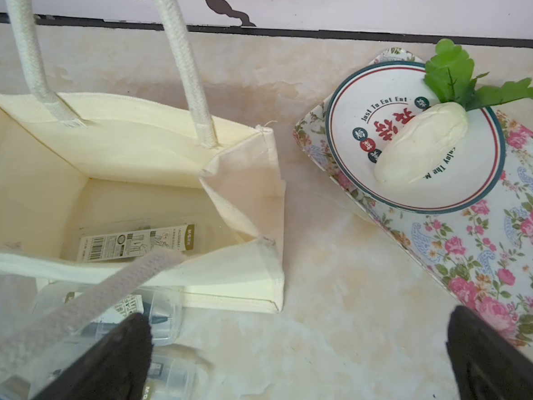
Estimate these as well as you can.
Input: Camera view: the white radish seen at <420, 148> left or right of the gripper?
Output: Right
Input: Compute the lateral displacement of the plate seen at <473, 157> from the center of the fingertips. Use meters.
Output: Right by 0.195 m
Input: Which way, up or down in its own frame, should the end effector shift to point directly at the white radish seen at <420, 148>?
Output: Down
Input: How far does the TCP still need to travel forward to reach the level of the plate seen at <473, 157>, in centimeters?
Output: 24.5 cm
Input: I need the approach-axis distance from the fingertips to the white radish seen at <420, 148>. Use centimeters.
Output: 21.8 cm
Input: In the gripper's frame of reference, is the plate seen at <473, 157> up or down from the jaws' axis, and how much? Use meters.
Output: Down by 0.068 m
